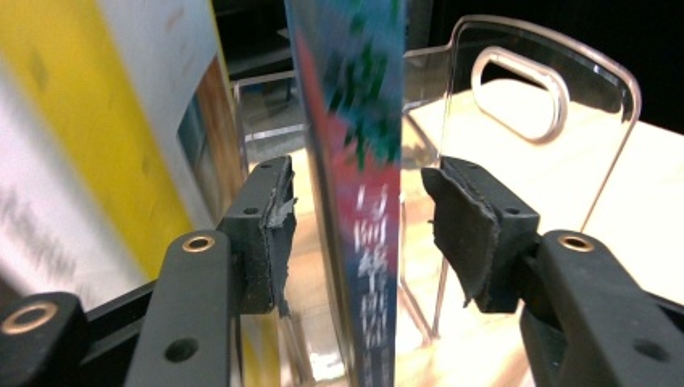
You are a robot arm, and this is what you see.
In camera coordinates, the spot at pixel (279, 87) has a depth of 223 mm.
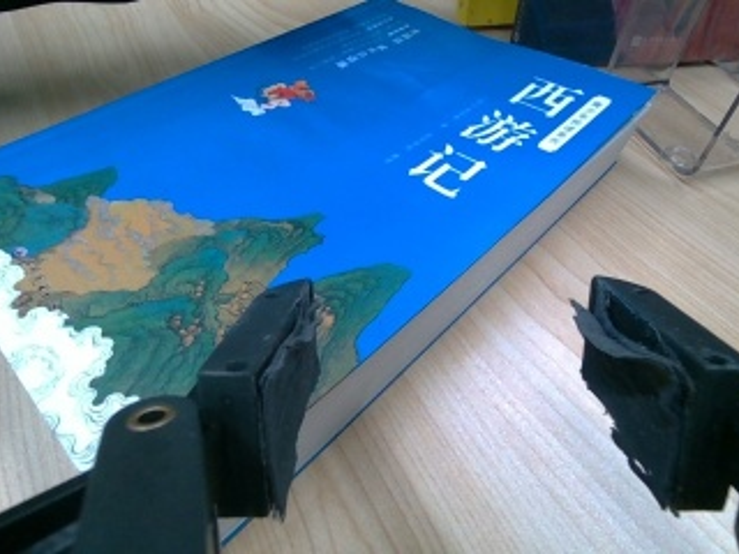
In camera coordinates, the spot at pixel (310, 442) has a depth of 144 mm.
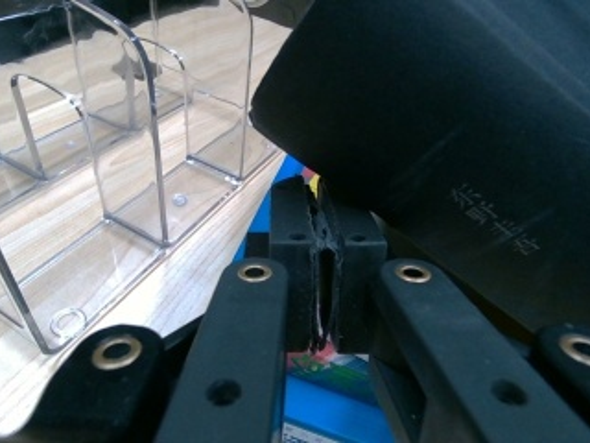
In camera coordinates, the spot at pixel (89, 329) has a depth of 187 mm.
